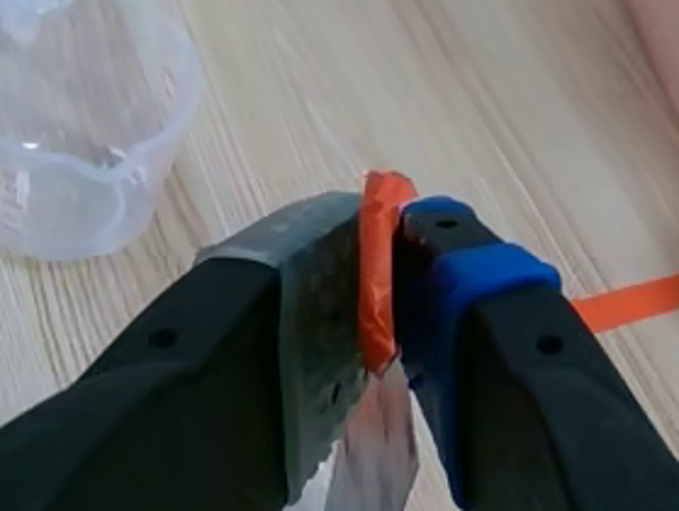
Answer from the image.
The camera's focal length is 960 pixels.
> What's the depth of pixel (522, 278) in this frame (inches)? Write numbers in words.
Four inches.
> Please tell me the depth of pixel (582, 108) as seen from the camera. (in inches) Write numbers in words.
Twenty-two inches.
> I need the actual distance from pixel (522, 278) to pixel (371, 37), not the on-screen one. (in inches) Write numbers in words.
Eighteen inches.
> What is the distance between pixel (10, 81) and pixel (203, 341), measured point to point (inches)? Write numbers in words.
Fourteen inches.
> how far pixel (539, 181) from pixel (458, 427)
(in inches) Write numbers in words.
Seventeen inches.
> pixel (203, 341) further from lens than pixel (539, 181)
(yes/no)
No.
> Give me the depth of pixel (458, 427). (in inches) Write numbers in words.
Four inches.
